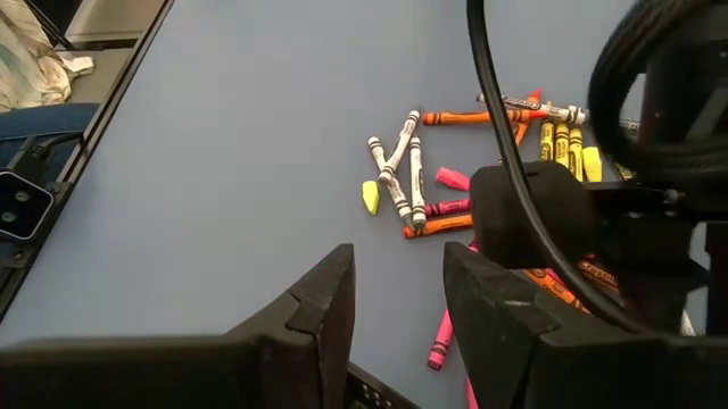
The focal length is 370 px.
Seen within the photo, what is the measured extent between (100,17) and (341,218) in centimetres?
228.7

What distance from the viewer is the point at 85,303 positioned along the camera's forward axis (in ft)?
0.904

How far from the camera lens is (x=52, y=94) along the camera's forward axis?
1677mm

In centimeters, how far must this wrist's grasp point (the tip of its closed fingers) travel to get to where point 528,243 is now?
5.7

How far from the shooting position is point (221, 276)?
0.270m

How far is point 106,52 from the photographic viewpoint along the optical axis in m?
1.740

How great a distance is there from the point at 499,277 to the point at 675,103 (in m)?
0.103

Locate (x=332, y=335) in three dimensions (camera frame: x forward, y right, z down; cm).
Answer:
(7.1, -0.6, 2.5)

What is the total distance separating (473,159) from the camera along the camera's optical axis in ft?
0.935

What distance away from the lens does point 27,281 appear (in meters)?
0.294

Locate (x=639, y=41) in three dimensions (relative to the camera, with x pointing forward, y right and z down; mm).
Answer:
(114, 86, -50)

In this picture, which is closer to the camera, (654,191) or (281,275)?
(654,191)

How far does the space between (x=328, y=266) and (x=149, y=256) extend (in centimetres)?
25.6

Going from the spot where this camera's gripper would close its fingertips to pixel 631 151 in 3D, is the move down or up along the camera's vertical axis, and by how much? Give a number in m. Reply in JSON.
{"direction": "up", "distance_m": 0.039}

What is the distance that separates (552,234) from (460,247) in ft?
0.174

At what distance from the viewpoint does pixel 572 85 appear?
0.305 m

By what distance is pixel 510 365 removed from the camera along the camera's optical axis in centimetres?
6.8

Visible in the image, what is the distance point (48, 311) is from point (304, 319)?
0.318m

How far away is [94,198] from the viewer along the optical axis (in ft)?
1.067

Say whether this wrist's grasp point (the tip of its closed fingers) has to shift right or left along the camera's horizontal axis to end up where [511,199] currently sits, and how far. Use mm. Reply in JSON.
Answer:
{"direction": "right", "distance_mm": 46}

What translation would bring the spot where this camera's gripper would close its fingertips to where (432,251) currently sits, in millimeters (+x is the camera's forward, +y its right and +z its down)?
(146, 38, 15)

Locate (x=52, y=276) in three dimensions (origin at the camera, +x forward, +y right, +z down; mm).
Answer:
(292, -246, 59)

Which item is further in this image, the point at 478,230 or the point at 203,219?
the point at 203,219

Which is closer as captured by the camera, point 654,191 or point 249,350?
point 249,350

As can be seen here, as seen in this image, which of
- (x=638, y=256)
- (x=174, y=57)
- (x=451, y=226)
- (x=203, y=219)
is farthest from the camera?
(x=174, y=57)

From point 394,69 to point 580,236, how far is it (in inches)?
10.14

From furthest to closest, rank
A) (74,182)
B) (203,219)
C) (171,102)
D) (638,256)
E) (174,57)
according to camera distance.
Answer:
(174,57)
(171,102)
(74,182)
(203,219)
(638,256)
